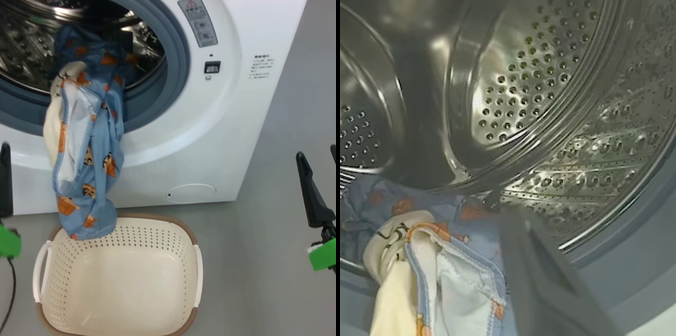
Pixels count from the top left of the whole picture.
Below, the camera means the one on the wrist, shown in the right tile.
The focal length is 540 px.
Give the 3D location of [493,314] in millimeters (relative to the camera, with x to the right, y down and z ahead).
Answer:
(-10, 87, 328)

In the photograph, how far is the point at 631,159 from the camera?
0.566 metres

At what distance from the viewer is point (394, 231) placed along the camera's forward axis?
0.376 metres

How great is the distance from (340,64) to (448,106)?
0.133 meters

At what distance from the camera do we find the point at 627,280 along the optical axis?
0.359m

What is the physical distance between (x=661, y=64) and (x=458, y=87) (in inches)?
8.33

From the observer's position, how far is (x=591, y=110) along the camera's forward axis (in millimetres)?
652

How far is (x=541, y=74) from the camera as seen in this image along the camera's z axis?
638 mm

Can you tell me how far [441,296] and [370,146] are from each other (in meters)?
0.331

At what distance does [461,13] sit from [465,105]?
0.111 meters

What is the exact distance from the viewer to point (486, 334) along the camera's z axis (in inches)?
12.68

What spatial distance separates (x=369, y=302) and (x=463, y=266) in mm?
65

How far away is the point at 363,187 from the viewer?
1.721 ft

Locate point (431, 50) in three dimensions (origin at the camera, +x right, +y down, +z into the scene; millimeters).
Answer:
(-83, -127, 571)

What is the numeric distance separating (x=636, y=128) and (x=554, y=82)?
0.385 ft

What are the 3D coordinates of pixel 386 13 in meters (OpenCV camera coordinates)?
(-0.126, -0.160, 0.535)

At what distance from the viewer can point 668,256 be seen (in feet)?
1.143

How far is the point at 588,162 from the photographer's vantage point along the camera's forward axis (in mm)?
618
